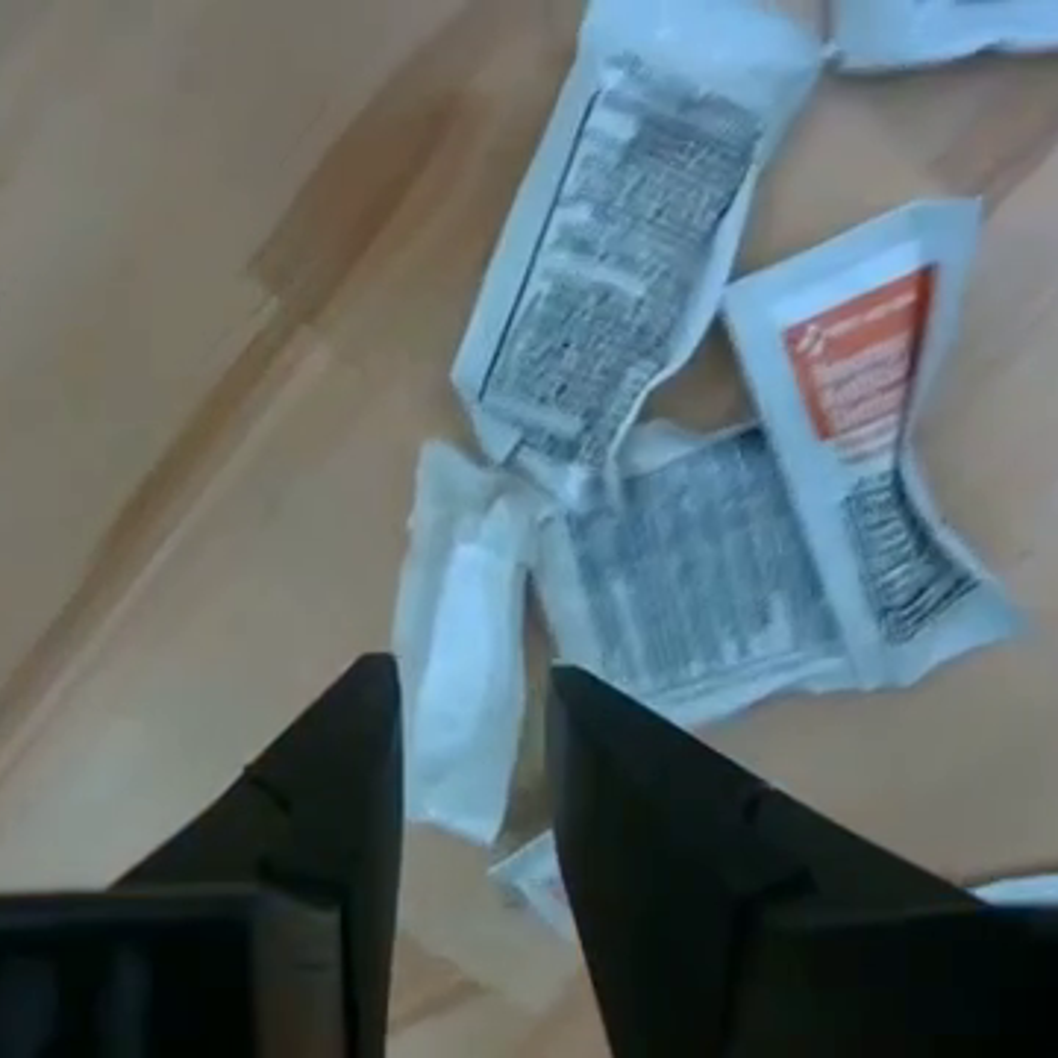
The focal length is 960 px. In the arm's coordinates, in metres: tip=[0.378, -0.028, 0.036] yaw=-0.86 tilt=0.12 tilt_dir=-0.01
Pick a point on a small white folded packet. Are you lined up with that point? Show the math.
Small white folded packet: pixel (471, 636)
Going straight down, the gripper lands at: (456, 633)
Offset right in the image ≈ 0.002 m
Offset up in the image ≈ -0.001 m
Image right, in the arm's axes = (cos(yaw), sin(yaw)) = (cos(-0.86), sin(-0.86)) = (0.652, -0.758)
Image up, in the arm's axes = (-sin(yaw), cos(yaw)) = (0.758, 0.652)
Move = offset right * image right + offset up * image up = 0.002 * (0.652, -0.758) + (-0.001) * (0.758, 0.652) = (0.001, -0.002) m
Goal = tip + move = (0.378, -0.028) + (0.001, -0.002) = (0.379, -0.030) m
Distance to move = sqrt(0.001^2 + (-0.002)^2) = 0.002 m
Lined up (within 0.02 m)? 0.002 < 0.02, so yes
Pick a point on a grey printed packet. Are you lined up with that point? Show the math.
Grey printed packet: pixel (706, 568)
Going straight down, the gripper lands at: (456, 633)
Offset right in the image ≈ 0.034 m
Offset up in the image ≈ 0.010 m
Image right, in the arm's axes = (cos(yaw), sin(yaw)) = (cos(-0.86), sin(-0.86)) = (0.652, -0.758)
Image up, in the arm's axes = (-sin(yaw), cos(yaw)) = (0.758, 0.652)
Move = offset right * image right + offset up * image up = 0.034 * (0.652, -0.758) + 0.010 * (0.758, 0.652) = (0.030, -0.019) m
Goal = tip + move = (0.378, -0.028) + (0.030, -0.019) = (0.408, -0.047) m
Distance to move = sqrt(0.030^2 + (-0.019)^2) = 0.036 m
Lined up (within 0.02 m)? 0.036 >= 0.02, so no
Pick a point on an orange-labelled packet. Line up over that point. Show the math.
Orange-labelled packet: pixel (868, 412)
Going straight down, the gripper lands at: (456, 633)
Offset right in the image ≈ 0.053 m
Offset up in the image ≈ 0.031 m
Image right, in the arm's axes = (cos(yaw), sin(yaw)) = (cos(-0.86), sin(-0.86)) = (0.652, -0.758)
Image up, in the arm's axes = (-sin(yaw), cos(yaw)) = (0.758, 0.652)
Move = offset right * image right + offset up * image up = 0.053 * (0.652, -0.758) + 0.031 * (0.758, 0.652) = (0.058, -0.020) m
Goal = tip + move = (0.378, -0.028) + (0.058, -0.020) = (0.436, -0.048) m
Distance to move = sqrt(0.058^2 + (-0.020)^2) = 0.061 m
Lined up before moving (within 0.02 m)? 0.061 >= 0.02, so no
